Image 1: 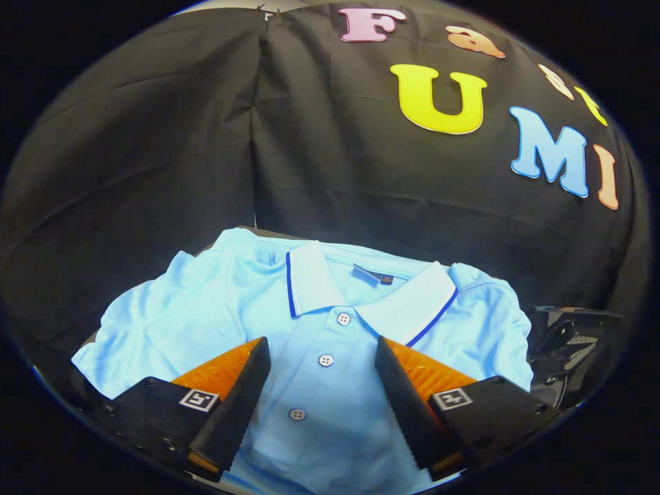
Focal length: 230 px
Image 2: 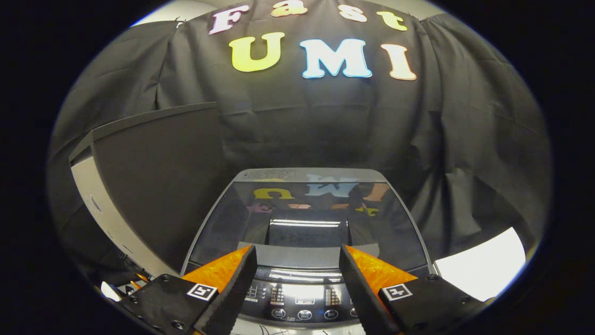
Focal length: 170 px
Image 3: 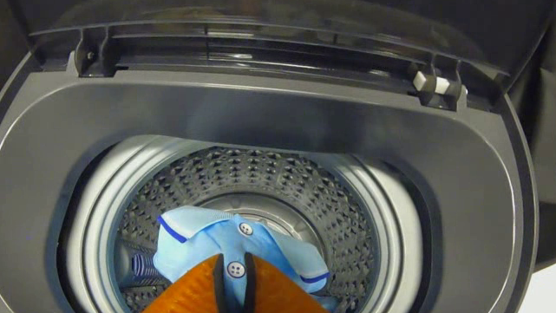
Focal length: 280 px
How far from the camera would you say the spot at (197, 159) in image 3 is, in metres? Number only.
0.227
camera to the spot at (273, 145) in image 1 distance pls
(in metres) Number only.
0.670
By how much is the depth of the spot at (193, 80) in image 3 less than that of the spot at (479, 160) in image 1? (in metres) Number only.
0.398
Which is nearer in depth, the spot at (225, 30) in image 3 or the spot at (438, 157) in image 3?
spot at (225, 30) in image 3
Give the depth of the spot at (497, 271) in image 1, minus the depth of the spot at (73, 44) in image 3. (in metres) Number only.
0.514
